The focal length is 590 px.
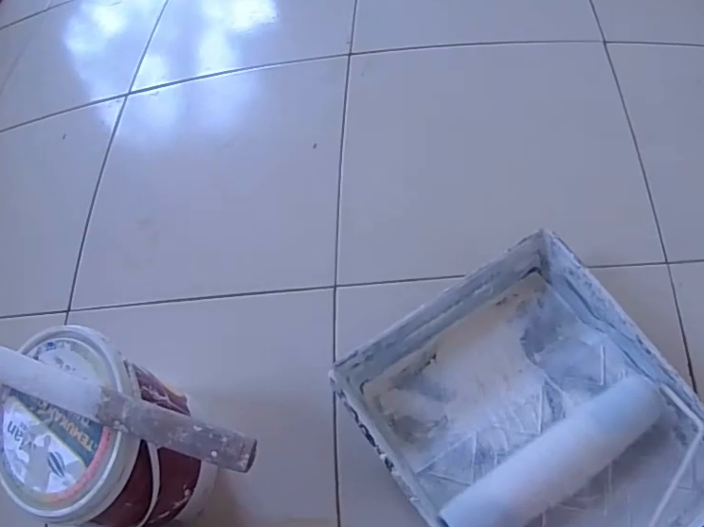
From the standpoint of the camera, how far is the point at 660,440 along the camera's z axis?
0.504 metres

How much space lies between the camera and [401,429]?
599 mm

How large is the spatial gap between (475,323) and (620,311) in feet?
0.537

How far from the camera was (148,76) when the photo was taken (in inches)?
114.03

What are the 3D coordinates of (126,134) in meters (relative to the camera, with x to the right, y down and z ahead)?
(-0.377, -0.210, 0.898)

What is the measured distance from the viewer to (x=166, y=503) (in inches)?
20.69

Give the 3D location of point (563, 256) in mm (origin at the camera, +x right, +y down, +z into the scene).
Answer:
(224, -9, 595)

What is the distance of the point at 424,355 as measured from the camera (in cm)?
62.9

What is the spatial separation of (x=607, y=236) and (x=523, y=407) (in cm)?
24.9

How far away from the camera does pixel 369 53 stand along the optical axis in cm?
87.3

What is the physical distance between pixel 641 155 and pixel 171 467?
0.683 m

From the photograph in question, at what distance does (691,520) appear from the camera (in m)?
0.451

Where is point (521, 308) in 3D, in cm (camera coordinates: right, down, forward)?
(18.9, 5.0, 63.4)

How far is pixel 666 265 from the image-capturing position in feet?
2.059

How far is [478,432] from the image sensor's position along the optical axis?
22.25 inches
